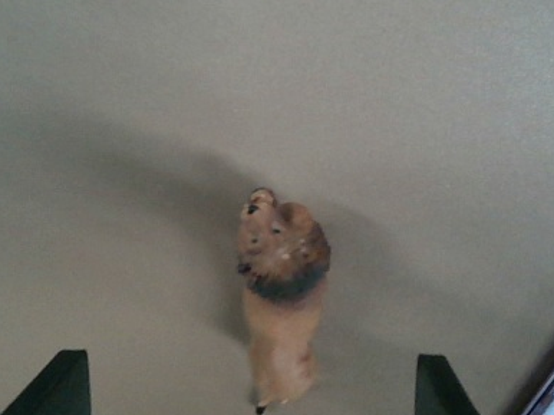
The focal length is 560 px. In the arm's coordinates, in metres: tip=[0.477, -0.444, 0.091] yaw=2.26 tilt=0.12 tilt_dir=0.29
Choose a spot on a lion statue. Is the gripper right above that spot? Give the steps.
Lion statue: at (283, 313)
Going straight down, the gripper lands at: (264, 330)
Offset right in the image ≈ 0.008 m
Offset up in the image ≈ 0.008 m
Image right, in the arm's axes = (cos(yaw), sin(yaw)) = (cos(2.26), sin(2.26)) = (-0.636, 0.772)
Image up, in the arm's axes = (-sin(yaw), cos(yaw)) = (-0.772, -0.636)
Move = offset right × image right + offset up × image up = 0.008 × (-0.636, 0.772) + 0.008 × (-0.772, -0.636) = (-0.011, 0.001) m
New position = tip + move = (0.477, -0.444) + (-0.011, 0.001) = (0.466, -0.443) m
Distance to move = √((-0.011)² + 0.001²) = 0.011 m
Lined up (within 0.02 m)? 0.011 < 0.02, so yes
